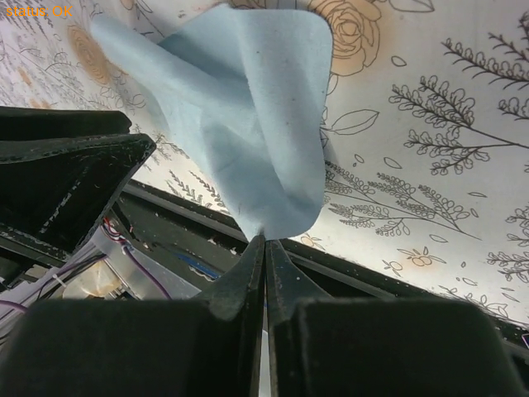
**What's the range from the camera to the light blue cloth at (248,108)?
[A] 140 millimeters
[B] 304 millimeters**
[A]

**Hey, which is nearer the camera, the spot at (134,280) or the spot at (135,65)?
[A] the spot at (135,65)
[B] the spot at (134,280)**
[A]

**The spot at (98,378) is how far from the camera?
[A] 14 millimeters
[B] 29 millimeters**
[B]

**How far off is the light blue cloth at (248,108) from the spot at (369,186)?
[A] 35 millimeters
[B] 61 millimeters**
[B]

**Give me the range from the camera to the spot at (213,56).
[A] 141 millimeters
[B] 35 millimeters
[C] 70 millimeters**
[A]

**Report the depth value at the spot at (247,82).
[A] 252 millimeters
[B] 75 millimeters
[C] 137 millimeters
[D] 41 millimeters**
[C]

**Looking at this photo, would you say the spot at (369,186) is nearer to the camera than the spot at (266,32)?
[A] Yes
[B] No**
[B]

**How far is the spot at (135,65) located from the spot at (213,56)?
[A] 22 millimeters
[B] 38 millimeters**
[B]

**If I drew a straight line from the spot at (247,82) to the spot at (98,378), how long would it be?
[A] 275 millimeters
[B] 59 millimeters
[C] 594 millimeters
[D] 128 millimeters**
[D]

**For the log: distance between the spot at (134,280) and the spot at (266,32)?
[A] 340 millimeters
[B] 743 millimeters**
[B]

